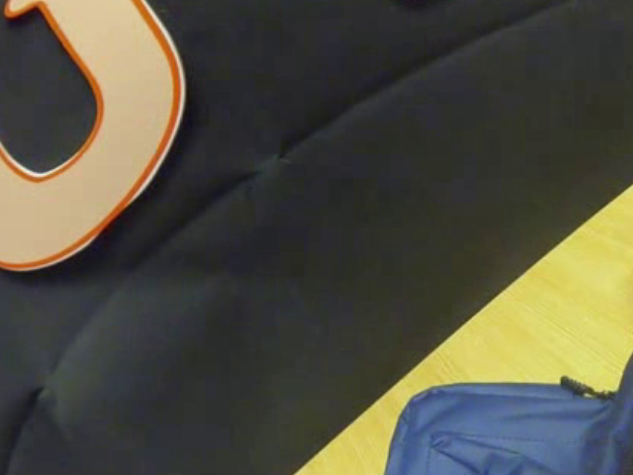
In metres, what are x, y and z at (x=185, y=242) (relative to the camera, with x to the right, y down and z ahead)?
(-0.123, 0.000, 0.442)

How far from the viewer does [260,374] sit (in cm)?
53.0

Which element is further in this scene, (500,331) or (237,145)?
(500,331)

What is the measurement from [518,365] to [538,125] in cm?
30.4

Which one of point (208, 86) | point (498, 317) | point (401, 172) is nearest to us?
point (208, 86)

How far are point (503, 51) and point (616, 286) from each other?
0.32m

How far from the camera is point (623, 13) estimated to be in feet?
1.42

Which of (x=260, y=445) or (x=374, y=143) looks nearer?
(x=374, y=143)

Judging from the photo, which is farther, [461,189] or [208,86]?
[461,189]

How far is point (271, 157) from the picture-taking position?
430 millimetres

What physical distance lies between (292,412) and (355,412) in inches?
3.55

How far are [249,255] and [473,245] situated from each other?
255 mm

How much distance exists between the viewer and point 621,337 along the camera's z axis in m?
0.41

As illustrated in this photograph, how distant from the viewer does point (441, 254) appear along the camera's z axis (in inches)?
20.92

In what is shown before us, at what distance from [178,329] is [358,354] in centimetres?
21.8

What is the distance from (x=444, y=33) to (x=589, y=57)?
18.1cm

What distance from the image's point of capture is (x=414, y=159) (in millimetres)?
468

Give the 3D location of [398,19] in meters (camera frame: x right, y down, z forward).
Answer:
(0.046, -0.216, 0.396)

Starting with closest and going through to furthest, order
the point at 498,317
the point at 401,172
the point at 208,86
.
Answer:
the point at 208,86 → the point at 401,172 → the point at 498,317

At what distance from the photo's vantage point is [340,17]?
0.38m

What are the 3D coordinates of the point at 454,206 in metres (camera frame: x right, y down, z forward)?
(0.144, -0.037, 0.508)

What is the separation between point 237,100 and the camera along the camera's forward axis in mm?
399

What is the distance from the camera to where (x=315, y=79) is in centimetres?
40.7
